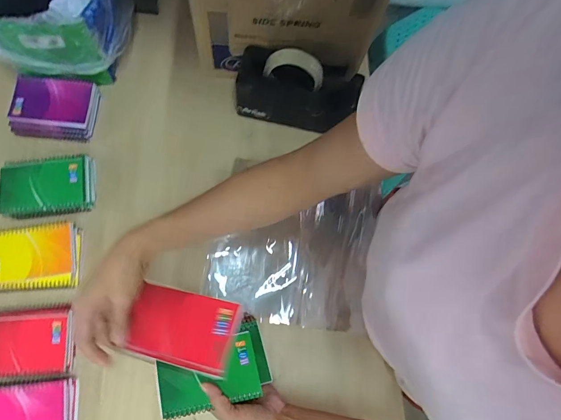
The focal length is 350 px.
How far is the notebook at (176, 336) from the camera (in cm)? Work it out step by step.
Opposite edges: (130, 312), (233, 343)
Physical size ≈ 11.9 cm
Size in pixels = √((233 - 130)² + (343 - 312)²) = 108 px
Depth = focal length × physical size / size in pixels = 350 × 11.9 / 108 = 38.6 cm
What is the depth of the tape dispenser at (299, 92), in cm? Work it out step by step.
Opposite edges: (235, 77), (357, 105)
Physical size ≈ 19.8 cm
Size in pixels = √((357 - 235)² + (105 - 77)²) = 125 px
Depth = focal length × physical size / size in pixels = 350 × 19.8 / 125 = 55.4 cm
